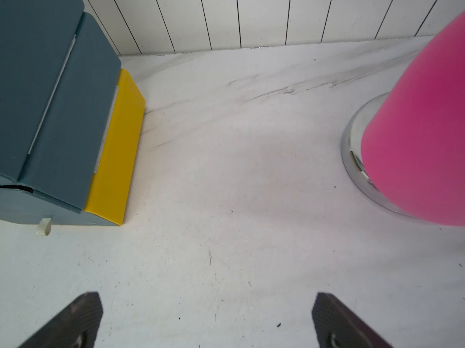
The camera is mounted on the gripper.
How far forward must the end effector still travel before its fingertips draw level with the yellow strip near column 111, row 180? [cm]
18.8 centimeters
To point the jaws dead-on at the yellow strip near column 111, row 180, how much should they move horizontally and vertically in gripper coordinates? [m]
0.123 meters left; 0.042 meters down
